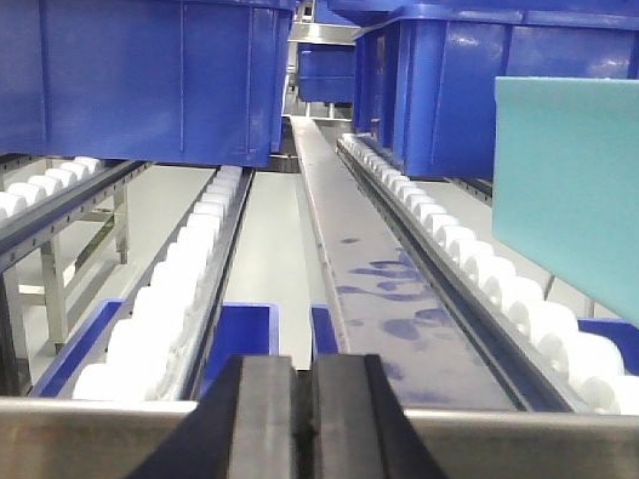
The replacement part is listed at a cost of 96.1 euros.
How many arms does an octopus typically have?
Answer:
Eight arms
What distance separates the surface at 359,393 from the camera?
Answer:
3.9 inches
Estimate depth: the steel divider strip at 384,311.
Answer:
10.1 inches
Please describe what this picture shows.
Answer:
The picture shows a metal rack with rows of white rollers, blue containers at the back, a teal object on the right and dark gripper fingers at the bottom edge.
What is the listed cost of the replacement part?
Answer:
96.1 euros
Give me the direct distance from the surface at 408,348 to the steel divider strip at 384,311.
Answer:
1.3 inches
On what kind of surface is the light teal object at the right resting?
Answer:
A rack with white rollers
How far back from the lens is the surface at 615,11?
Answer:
25.0 inches
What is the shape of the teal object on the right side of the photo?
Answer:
The visible part of it is box-shaped, with flat sides and straight edges.
